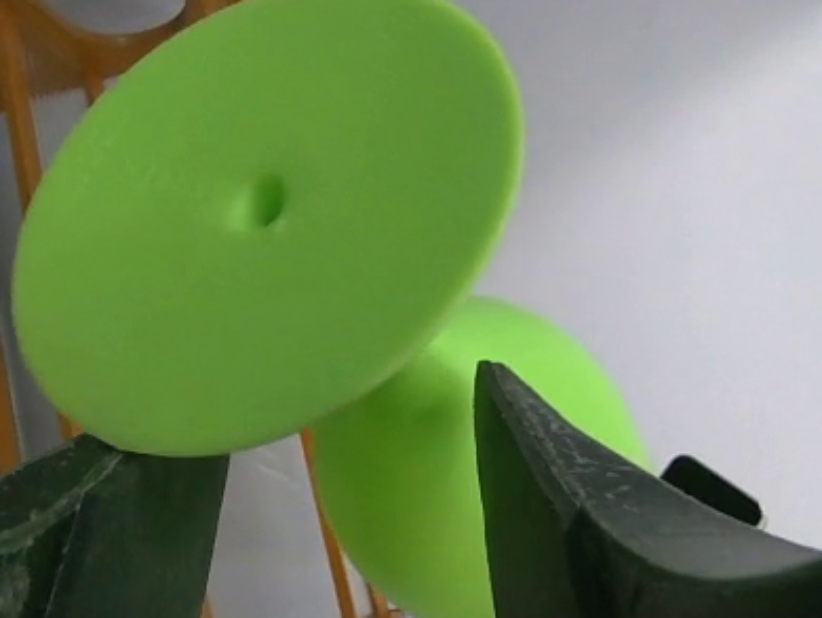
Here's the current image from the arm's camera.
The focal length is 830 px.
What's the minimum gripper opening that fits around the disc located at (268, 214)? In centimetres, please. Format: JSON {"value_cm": 6.9}
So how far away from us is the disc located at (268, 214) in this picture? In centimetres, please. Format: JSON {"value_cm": 10.5}
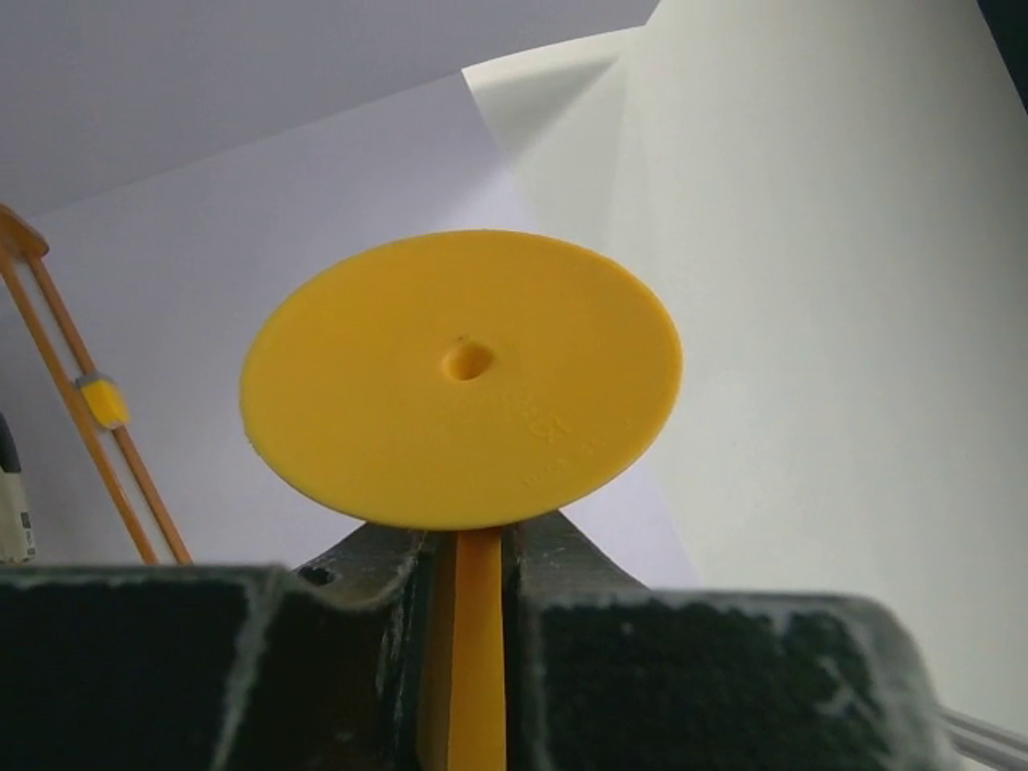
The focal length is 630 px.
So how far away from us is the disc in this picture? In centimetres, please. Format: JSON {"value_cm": 10.4}
